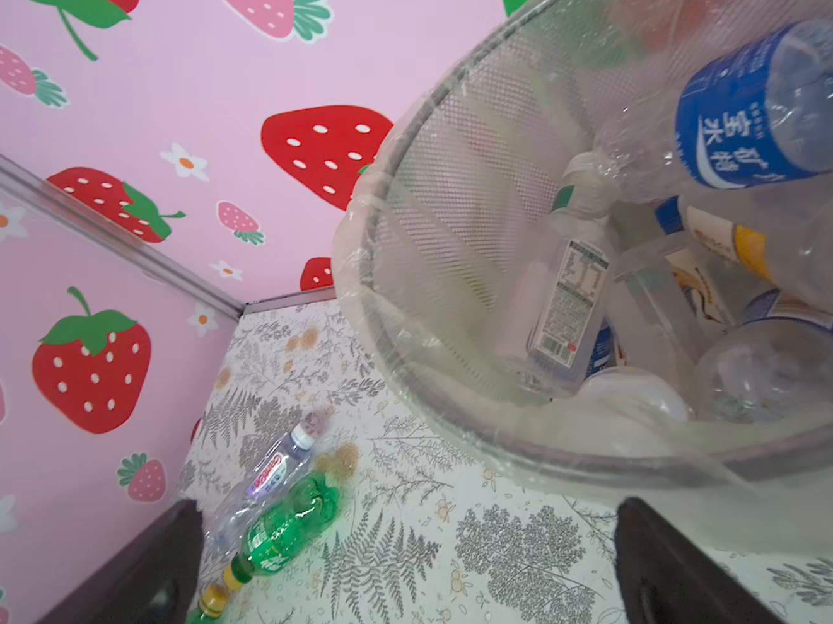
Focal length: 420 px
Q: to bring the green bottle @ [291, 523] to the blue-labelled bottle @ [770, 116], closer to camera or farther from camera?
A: closer
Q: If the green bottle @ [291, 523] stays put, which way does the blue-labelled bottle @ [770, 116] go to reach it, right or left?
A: left
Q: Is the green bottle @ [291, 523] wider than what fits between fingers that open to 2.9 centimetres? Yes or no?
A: yes
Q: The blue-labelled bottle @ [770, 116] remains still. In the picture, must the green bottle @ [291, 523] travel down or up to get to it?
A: up
